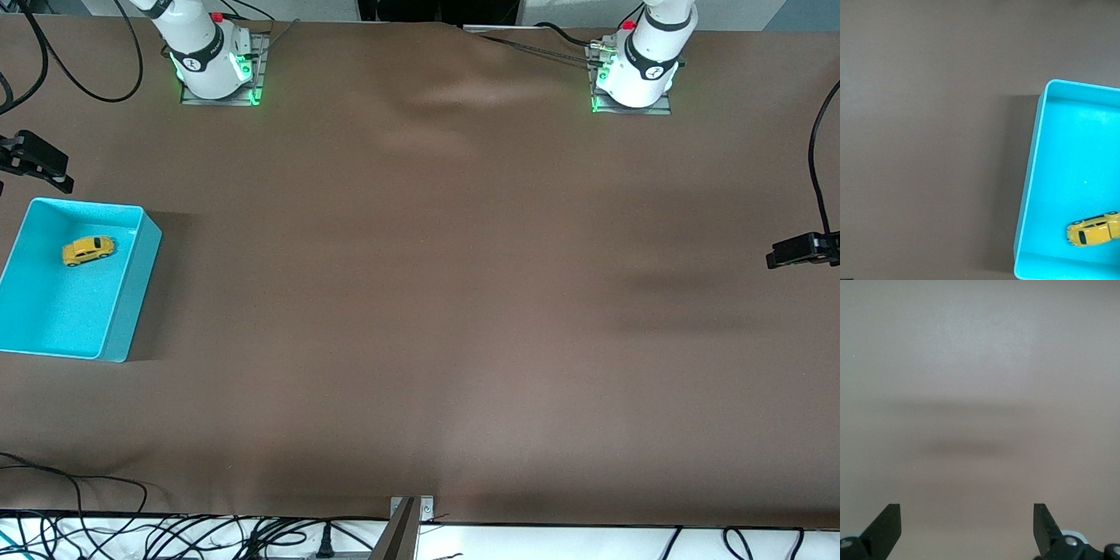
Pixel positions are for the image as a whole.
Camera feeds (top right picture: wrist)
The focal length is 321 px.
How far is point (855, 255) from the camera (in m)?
0.63
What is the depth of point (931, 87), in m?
0.59
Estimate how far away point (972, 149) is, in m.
0.60
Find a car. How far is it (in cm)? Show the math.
Pixel: (1094, 229)
Opposite edges: (1092, 218), (1099, 244)
Size in pixels = √((1099 - 1092)² + (244 - 218)²) = 27 px
True size ≈ 4.6 cm
Distance from the camera = focal length × true size / size in pixels = 321 × 4.6 / 27 = 54.7 cm
